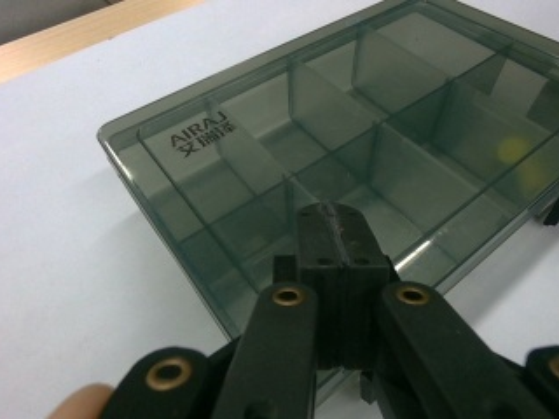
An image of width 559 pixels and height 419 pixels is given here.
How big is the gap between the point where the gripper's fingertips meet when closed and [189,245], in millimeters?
49

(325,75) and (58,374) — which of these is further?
(325,75)

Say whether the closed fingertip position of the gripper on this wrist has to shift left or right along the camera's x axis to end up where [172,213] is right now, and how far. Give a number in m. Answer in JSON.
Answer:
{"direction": "left", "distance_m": 0.053}

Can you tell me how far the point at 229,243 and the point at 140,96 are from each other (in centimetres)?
15.2

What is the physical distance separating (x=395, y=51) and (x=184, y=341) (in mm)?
172

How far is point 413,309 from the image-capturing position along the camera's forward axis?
0.065m

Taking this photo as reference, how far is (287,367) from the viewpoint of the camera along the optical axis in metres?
0.055

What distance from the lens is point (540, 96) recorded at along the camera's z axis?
0.554 ft

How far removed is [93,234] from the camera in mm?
187

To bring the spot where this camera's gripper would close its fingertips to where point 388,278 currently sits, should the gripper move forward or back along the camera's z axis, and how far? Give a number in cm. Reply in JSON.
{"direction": "back", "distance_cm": 3.6}

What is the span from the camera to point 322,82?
0.179 metres

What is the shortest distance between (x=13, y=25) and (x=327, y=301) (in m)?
2.163

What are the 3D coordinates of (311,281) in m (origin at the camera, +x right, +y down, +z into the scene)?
(0.007, 0.015, 0.078)

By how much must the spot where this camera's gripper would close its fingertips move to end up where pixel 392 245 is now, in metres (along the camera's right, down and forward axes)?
(0.037, 0.009, 0.057)

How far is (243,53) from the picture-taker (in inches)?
10.70

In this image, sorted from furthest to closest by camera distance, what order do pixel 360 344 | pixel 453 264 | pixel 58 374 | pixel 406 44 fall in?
pixel 406 44 → pixel 58 374 → pixel 453 264 → pixel 360 344

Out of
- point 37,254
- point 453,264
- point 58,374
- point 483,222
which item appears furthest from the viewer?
point 37,254

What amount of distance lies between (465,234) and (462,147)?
78mm

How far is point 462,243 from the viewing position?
11.4 cm

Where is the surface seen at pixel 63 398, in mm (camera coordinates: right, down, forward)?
(-80, 71, 144)

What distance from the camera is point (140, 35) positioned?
11.48 inches

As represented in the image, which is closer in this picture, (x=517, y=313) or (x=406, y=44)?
(x=517, y=313)

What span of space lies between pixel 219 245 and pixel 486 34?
0.179 metres

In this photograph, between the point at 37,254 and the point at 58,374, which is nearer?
the point at 58,374

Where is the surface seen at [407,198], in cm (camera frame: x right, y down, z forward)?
(5.8, -0.5, 16.8)

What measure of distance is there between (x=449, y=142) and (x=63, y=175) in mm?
206

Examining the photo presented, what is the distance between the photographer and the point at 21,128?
0.773ft
